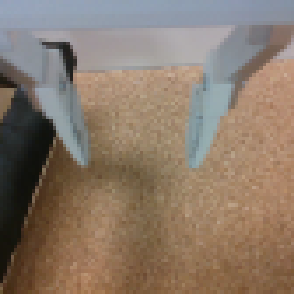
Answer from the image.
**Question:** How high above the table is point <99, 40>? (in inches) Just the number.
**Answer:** 1.6

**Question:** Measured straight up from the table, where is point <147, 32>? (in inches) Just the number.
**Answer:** 1.8

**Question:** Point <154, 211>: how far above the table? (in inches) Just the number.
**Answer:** 0.0

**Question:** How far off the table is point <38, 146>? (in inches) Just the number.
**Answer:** 6.1

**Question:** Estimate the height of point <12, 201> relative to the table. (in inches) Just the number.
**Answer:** 6.2

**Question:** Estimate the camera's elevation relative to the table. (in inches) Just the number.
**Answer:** 12.0

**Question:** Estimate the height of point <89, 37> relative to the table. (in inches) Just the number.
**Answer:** 1.8

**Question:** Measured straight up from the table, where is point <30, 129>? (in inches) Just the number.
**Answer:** 6.4

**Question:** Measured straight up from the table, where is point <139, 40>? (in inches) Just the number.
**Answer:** 1.4

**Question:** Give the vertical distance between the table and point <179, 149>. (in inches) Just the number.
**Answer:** 0.0

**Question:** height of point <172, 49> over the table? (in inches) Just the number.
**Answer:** 0.8

